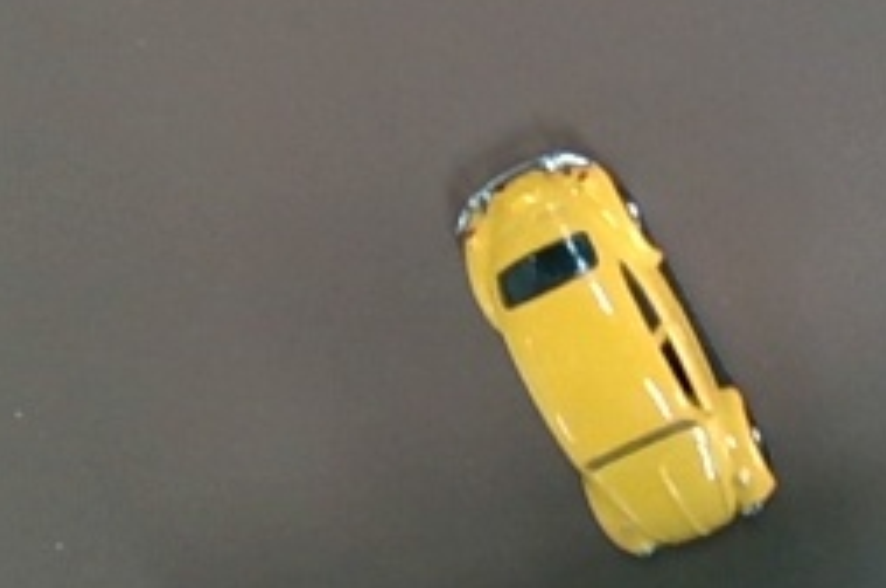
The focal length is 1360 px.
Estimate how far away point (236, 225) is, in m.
0.370
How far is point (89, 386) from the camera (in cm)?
38.9
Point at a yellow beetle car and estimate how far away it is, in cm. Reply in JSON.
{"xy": [572, 285], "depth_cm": 33.0}
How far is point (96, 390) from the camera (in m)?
0.389
